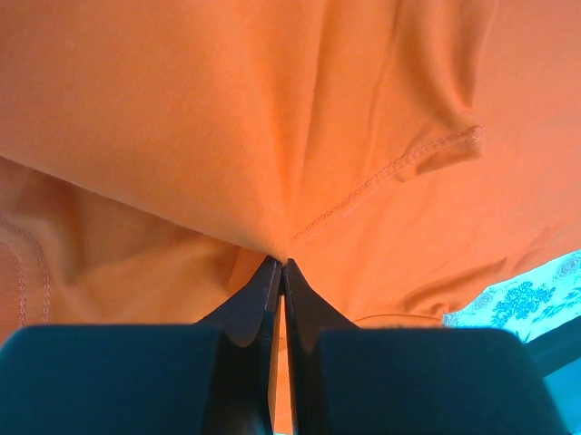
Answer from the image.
Estimate how far from the lens the point at (156, 111) is. Give it in millimeters. Number only.

122

how far away is the point at (97, 210) from the camera in this shot
Give it in millimeters. Number only.

140

How far from the camera would you say the point at (132, 289) is? Give it in millimeters. Number only.

163

